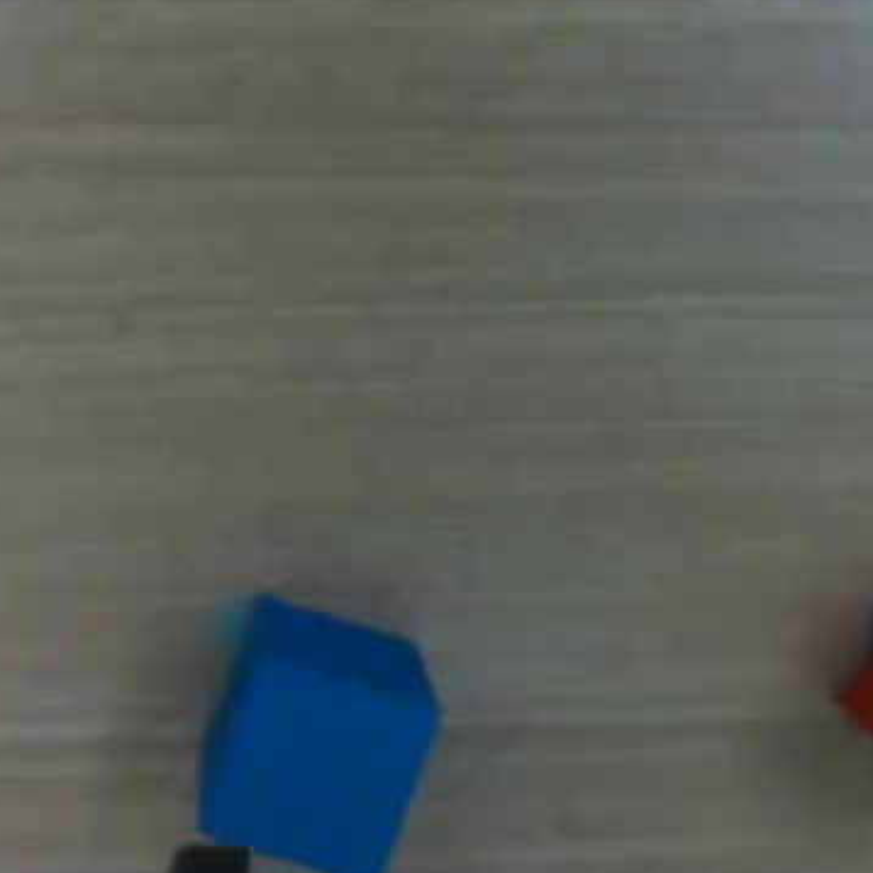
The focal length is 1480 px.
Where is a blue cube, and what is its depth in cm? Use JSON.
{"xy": [325, 725], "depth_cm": 19.3}
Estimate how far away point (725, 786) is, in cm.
22.7
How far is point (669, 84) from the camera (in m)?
0.210
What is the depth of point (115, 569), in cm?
21.4
